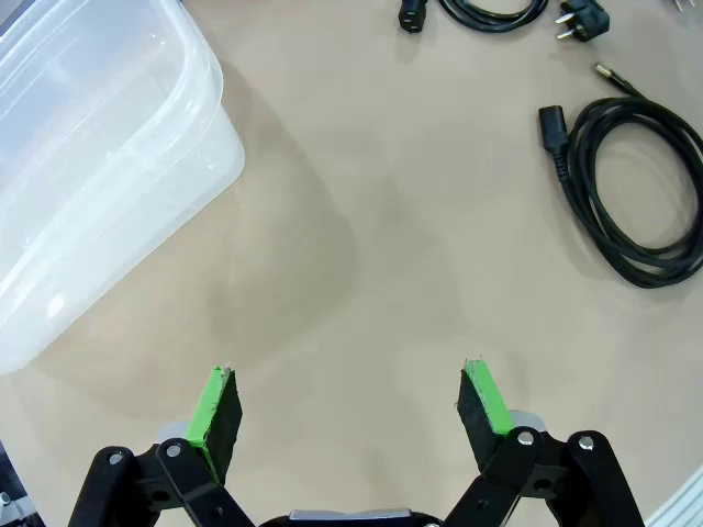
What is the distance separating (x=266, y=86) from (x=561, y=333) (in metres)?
0.267

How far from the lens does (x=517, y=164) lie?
24.2 centimetres

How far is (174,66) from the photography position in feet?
0.884

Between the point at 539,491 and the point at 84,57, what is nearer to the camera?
the point at 539,491

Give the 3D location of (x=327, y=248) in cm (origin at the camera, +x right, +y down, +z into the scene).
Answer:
(-1.4, -1.4, 25.0)

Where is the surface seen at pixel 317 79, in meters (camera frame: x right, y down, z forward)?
(-0.024, -0.138, 0.264)

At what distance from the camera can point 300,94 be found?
0.867 ft

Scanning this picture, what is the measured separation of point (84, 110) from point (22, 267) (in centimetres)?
20.0

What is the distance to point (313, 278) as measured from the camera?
24.9 cm

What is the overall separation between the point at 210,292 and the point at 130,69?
20.9 cm

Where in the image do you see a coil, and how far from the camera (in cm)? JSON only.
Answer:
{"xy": [637, 192], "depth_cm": 23.0}

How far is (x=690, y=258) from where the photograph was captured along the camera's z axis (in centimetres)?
21.0

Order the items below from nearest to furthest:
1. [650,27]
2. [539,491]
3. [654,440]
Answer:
[539,491]
[654,440]
[650,27]

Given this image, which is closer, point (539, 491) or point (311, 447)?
point (539, 491)

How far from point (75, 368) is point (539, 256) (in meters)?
0.356

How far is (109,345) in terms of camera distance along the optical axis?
0.855 ft

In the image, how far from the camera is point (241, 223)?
258 mm

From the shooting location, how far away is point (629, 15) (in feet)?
0.799
